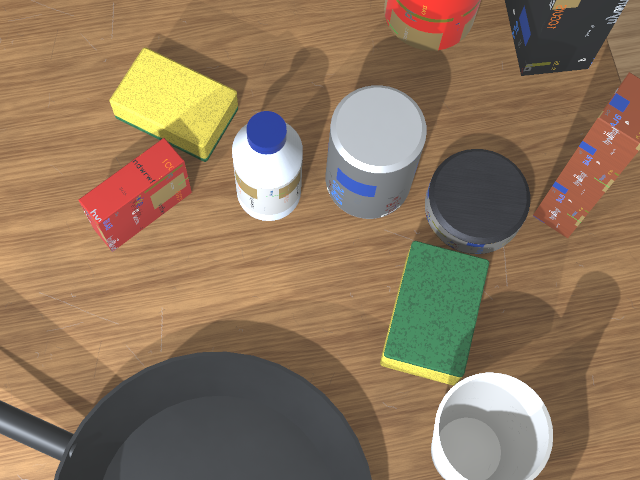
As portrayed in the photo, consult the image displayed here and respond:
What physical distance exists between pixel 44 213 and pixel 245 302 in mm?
188

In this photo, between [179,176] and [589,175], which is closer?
[589,175]

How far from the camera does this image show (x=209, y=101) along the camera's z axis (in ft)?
2.862

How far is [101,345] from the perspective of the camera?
0.837 metres

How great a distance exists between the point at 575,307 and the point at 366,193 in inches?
8.02

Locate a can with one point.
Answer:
(477, 201)

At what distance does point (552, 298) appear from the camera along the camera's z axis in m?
0.862

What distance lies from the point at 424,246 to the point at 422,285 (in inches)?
1.29

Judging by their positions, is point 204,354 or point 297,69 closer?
point 204,354

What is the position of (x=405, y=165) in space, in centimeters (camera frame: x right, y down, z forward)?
(6.5, -5.7, 78.1)

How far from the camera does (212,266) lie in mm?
861

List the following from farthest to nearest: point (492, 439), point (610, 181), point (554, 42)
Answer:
point (554, 42) → point (492, 439) → point (610, 181)

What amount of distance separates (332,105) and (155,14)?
0.184 metres

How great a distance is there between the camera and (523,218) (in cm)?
84.9

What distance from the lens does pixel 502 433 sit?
806mm

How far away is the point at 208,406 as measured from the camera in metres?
0.820

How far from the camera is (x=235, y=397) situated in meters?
0.823

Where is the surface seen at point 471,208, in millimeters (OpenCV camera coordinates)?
(125, -26, 848)
